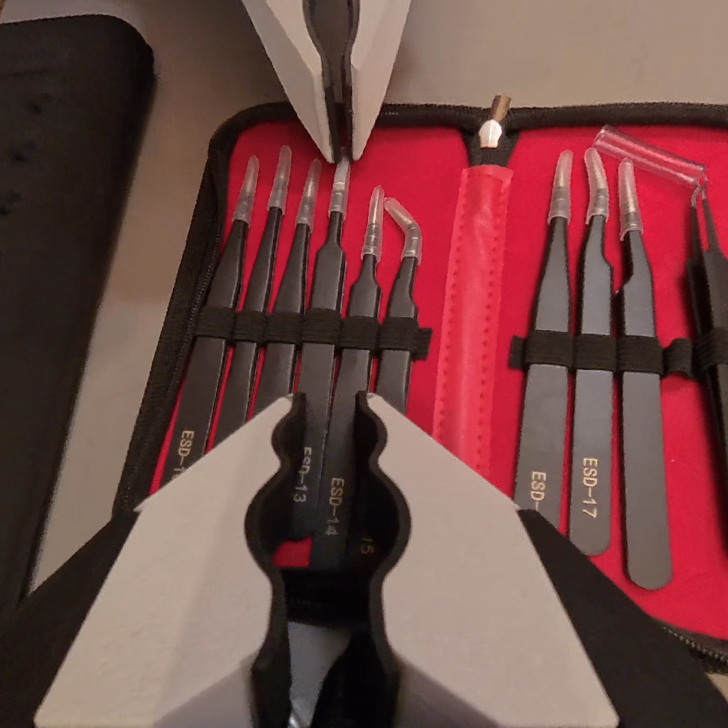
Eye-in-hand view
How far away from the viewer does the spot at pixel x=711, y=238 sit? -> about 6.9 inches
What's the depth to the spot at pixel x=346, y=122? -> about 7.6 inches
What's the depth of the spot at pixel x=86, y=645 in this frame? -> about 2.5 inches
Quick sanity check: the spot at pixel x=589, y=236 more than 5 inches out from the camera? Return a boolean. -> true
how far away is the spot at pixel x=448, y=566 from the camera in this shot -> about 3.2 inches
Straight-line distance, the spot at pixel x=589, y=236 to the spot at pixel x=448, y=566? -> about 5.1 inches
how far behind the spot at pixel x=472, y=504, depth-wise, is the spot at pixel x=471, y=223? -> about 3.7 inches
